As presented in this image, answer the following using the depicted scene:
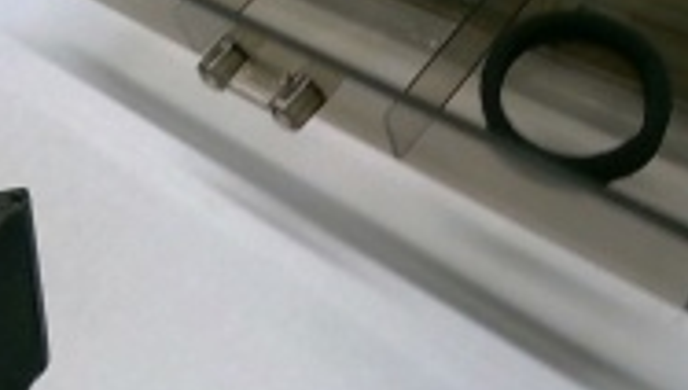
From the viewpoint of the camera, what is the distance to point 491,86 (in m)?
0.188

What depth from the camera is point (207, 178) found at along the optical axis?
0.790 ft

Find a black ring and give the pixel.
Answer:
(579, 90)

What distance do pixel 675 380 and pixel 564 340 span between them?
0.084 ft

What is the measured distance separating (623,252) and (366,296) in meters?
0.073

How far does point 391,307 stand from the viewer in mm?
205

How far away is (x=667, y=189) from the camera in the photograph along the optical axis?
0.209m

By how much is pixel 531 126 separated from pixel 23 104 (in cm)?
17.0

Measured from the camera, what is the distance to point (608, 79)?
0.234 meters

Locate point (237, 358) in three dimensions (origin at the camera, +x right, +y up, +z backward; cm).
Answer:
(-2.7, -4.1, -20.5)

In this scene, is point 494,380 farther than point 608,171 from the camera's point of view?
Yes

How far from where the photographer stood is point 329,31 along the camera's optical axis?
10.48 inches

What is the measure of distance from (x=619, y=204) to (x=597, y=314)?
5.7 centimetres

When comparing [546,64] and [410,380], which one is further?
[546,64]

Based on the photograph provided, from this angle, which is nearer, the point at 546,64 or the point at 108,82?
the point at 546,64

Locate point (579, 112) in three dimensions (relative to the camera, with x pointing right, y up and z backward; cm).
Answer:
(6.8, 2.4, -23.0)

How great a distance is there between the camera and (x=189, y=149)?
249 millimetres

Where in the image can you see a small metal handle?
(263, 86)

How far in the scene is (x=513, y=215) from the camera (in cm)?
17.5
